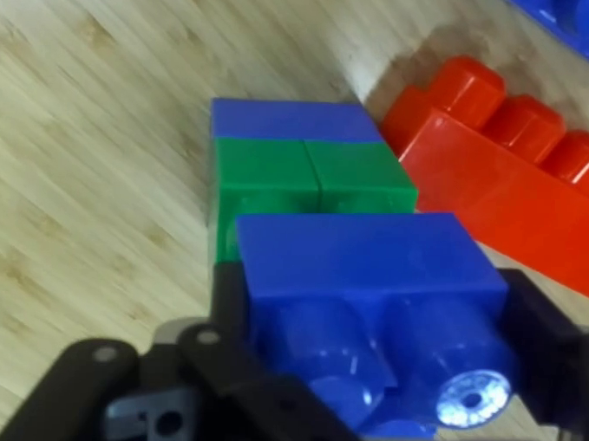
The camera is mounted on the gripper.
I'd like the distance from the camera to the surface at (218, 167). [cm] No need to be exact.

20

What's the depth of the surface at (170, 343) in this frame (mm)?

132

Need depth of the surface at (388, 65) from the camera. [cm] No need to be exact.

26

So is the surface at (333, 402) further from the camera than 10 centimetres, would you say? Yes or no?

Yes.

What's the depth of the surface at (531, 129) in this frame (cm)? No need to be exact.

26

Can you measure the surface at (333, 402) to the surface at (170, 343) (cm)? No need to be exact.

4

